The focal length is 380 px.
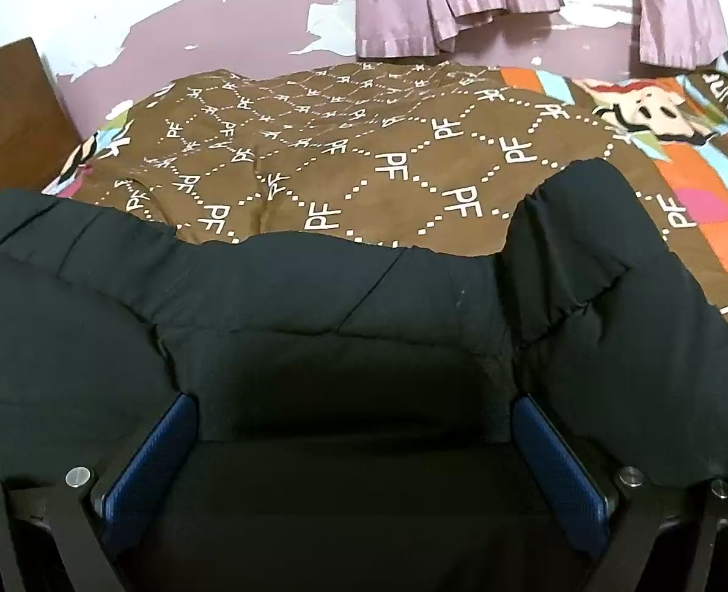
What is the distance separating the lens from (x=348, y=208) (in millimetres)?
278

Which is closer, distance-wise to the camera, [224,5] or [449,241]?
[449,241]

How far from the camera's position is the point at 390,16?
2.212 ft

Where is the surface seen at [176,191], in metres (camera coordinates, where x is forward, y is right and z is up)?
(0.315, -0.178, 0.099)

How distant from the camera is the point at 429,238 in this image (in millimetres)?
247

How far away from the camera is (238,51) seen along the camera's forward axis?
788mm

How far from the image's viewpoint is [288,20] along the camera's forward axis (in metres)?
0.73

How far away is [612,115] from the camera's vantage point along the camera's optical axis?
0.54m

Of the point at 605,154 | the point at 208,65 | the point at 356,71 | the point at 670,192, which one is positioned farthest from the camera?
the point at 208,65

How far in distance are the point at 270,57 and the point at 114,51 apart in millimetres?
510

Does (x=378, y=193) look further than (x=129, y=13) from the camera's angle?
No

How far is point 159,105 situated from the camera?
0.58 meters

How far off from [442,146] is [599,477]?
29.0 cm

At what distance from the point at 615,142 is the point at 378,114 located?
297mm

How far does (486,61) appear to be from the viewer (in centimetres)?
76.4

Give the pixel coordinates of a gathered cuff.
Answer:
[581,207]

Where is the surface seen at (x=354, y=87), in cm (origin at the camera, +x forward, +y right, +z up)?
(63.6, -1.7, 39.7)

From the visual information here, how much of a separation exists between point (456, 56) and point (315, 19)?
1.176 feet
